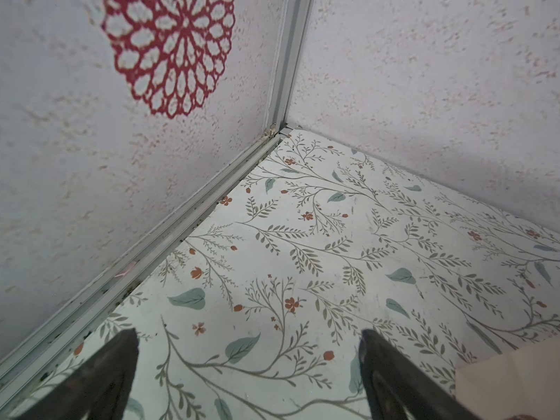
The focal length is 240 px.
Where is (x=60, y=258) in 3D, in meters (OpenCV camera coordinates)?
(-0.208, 0.043, 0.197)

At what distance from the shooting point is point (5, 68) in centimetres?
11.7

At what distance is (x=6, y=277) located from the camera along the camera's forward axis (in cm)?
16.1

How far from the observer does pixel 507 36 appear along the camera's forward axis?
33.1cm

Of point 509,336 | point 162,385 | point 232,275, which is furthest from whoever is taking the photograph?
point 509,336

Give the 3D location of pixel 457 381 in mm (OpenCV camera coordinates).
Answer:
(143, 131, 216)

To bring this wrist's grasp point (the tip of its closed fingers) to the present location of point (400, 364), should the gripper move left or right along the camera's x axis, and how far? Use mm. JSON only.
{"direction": "right", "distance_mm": 55}

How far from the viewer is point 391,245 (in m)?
0.30

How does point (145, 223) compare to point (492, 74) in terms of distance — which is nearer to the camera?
point (145, 223)

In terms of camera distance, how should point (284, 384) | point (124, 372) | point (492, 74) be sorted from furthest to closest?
point (492, 74) > point (284, 384) > point (124, 372)

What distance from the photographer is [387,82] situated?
40.4 cm

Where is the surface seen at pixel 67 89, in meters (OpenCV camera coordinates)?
(-0.153, -0.082, 0.150)

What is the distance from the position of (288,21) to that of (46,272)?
1.466ft

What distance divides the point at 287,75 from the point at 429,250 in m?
0.34

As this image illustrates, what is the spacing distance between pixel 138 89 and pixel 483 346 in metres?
0.39

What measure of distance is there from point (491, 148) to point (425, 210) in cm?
14.9

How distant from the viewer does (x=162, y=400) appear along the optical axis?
159 millimetres

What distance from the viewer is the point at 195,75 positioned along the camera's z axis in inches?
10.11

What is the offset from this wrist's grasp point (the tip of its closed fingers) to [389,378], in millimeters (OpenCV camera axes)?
(46, -2, -16)

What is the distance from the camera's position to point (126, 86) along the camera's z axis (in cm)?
18.9

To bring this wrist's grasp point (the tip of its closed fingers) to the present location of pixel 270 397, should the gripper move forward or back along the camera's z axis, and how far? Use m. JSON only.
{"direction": "forward", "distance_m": 0.084}

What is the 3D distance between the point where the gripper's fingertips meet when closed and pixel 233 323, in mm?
122

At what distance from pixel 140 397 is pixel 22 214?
0.16 metres

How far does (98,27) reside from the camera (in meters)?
0.15

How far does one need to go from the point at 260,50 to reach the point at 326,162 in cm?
19.3

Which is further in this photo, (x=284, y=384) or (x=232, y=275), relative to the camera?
(x=232, y=275)
